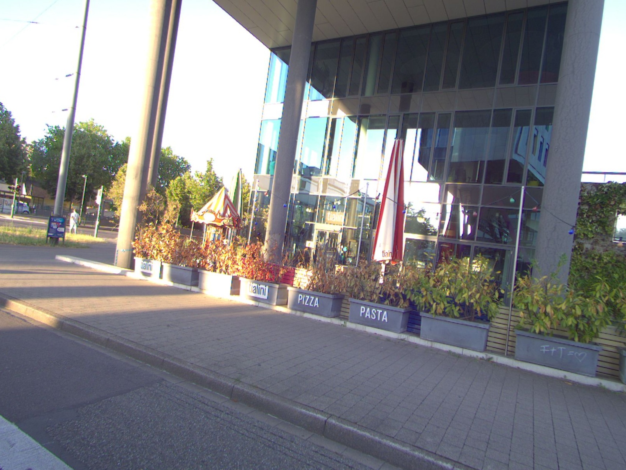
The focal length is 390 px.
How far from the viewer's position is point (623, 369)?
16.9 ft

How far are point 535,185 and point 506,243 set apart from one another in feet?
7.02

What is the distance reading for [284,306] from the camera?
25.7ft

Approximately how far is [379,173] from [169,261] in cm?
977

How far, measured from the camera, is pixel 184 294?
27.5 ft

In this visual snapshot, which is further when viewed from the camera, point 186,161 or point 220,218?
point 186,161

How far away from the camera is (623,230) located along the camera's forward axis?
1633 centimetres

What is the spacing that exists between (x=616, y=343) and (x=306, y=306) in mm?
4803

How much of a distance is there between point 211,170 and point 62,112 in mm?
14326

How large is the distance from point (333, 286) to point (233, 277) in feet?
7.65

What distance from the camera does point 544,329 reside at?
526 centimetres

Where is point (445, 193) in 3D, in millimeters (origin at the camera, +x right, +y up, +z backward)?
(5056, 1514, -14786)

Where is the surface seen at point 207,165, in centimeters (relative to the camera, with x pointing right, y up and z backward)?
(-859, 538, -3146)

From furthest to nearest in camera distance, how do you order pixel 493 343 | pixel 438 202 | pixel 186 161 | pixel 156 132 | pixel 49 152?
pixel 186 161 → pixel 49 152 → pixel 438 202 → pixel 156 132 → pixel 493 343

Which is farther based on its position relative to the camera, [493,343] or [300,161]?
[300,161]

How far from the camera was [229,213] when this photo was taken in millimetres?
11784

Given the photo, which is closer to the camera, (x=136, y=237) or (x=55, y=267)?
(x=55, y=267)

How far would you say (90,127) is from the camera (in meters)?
67.9

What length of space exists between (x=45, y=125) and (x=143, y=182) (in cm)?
6860

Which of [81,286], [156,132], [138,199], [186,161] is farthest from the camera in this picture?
[186,161]

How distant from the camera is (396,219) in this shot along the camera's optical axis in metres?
10.6

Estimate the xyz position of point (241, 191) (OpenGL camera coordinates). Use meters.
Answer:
(-2.86, 1.68, -15.63)

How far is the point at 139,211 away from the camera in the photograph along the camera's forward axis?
38.0 feet
